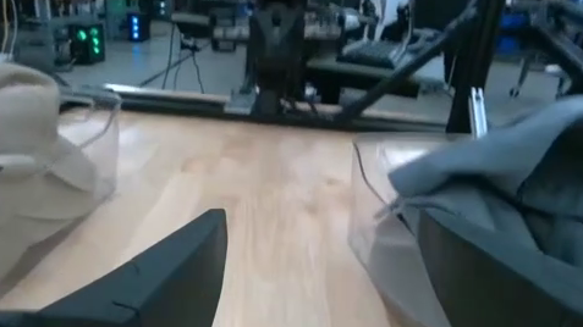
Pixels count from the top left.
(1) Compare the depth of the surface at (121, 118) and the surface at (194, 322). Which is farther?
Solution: The surface at (121, 118).
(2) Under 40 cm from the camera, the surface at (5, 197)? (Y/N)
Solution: Y.
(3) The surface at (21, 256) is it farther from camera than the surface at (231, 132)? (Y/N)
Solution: N.
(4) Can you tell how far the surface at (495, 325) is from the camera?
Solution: 7.6 cm.
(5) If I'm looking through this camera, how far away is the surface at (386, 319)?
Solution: 33.6 cm.
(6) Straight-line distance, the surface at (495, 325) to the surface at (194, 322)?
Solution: 5.9 cm.
